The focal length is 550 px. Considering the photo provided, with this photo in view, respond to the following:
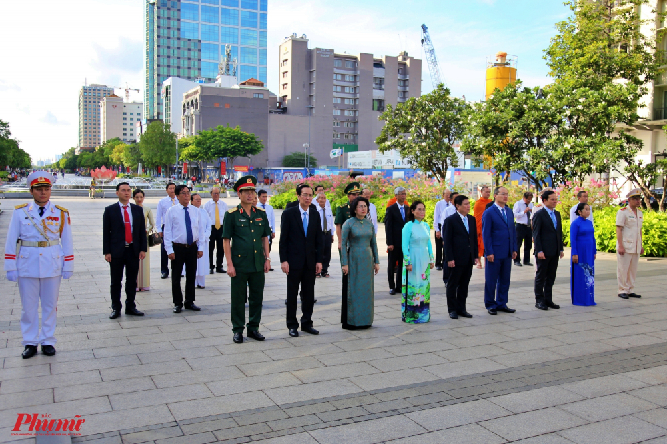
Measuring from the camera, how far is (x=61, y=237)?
583cm

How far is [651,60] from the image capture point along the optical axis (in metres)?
26.4

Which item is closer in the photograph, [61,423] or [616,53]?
[61,423]

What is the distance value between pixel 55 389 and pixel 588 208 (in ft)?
24.9

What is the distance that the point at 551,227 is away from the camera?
8.16 metres

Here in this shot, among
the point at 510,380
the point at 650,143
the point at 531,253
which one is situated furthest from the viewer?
the point at 650,143

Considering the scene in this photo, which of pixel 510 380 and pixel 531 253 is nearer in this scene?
pixel 510 380

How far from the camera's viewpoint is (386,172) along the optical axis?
4431 centimetres

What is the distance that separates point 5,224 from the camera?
20062 millimetres

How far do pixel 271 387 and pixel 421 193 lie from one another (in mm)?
16893

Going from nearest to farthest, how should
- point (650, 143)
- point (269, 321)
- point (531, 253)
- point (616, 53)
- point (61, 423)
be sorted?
point (61, 423) → point (269, 321) → point (531, 253) → point (616, 53) → point (650, 143)

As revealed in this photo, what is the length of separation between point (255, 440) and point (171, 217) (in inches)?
179

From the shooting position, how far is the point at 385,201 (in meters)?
23.1

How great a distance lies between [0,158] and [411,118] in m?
39.0

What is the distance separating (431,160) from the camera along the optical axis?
86.1 feet

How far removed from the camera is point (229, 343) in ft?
20.5

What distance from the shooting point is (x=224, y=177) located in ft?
208

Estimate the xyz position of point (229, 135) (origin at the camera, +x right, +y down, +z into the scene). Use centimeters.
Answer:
(-1329, -1100, 6962)

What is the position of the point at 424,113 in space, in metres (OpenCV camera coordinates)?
(4.33, -5.19, 26.02)

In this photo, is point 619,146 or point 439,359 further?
point 619,146

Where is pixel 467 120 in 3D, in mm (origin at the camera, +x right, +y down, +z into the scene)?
(4630, -3504, 18844)

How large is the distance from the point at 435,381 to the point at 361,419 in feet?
3.73

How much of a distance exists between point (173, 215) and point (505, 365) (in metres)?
4.82
